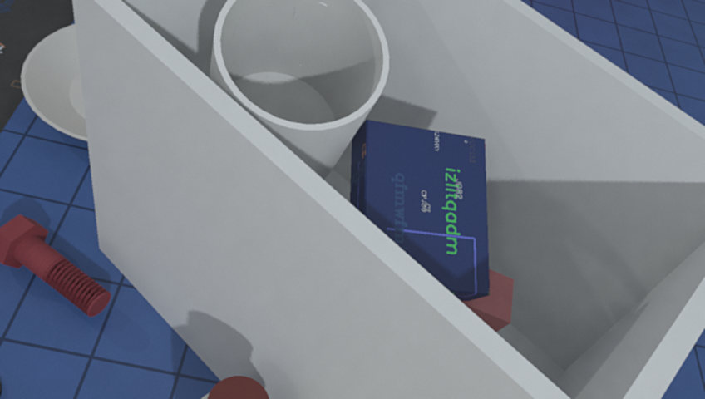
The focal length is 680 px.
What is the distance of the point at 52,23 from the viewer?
1482 mm

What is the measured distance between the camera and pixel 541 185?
0.427 meters

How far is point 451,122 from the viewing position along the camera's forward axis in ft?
1.485

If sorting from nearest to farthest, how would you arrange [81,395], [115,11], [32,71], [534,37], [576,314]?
[115,11] < [534,37] < [81,395] < [576,314] < [32,71]

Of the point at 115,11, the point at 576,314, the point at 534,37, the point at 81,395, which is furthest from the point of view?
the point at 576,314

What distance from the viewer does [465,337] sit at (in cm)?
23.8

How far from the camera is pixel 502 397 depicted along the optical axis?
24.0 centimetres

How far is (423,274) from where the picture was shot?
0.250 metres

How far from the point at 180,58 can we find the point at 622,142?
240 millimetres

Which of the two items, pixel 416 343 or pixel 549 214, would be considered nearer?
pixel 416 343

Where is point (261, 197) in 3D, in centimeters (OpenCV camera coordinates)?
(-3.9, -0.1, 28.7)

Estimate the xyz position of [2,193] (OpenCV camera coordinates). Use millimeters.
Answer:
(-252, -4, 486)

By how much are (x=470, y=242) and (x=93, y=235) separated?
0.905 feet

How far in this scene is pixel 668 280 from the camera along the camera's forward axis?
0.377 meters

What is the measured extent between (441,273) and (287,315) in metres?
0.083

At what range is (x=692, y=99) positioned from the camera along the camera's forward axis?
0.761 m

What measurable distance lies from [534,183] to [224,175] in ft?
0.709

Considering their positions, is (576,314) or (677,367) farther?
(576,314)

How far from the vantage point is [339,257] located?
268mm

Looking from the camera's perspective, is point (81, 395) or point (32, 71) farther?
point (32, 71)

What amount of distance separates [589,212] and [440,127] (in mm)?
114

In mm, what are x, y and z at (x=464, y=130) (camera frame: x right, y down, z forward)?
(74, -46, 448)

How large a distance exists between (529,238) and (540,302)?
53mm
